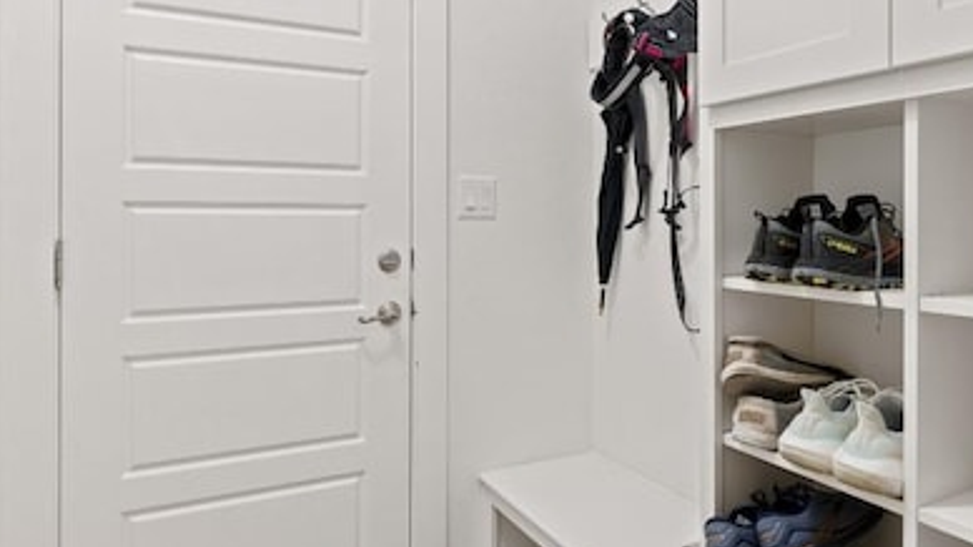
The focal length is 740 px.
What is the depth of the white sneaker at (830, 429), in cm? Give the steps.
Edge pixels: (857, 378), (807, 468)
Physical span across the view ≈ 18.4 cm
Span in pixels = sqrt((857 - 807)^2 + (468 - 378)^2) = 103 px
Depth = focal length * physical span / span in pixels = 740 * 18.4 / 103 = 132.2 cm
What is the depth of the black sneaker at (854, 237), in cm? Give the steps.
Edge pixels: (799, 242), (903, 242)
Physical span across the view ≈ 17.9 cm
Span in pixels = 903 - 799 = 104 px
Depth = focal length * physical span / span in pixels = 740 * 17.9 / 104 = 127.4 cm
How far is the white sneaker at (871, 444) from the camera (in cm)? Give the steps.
Edge pixels: (885, 389), (885, 497)
Physical span across the view ≈ 17.5 cm
Span in pixels = 497 - 389 = 108 px
Depth = focal length * physical span / span in pixels = 740 * 17.5 / 108 = 119.9 cm
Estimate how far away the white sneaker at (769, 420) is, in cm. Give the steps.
Edge pixels: (731, 410), (799, 410)
Physical span across the view ≈ 12.9 cm
Span in pixels = 799 - 731 = 68 px
Depth = focal length * physical span / span in pixels = 740 * 12.9 / 68 = 140.4 cm
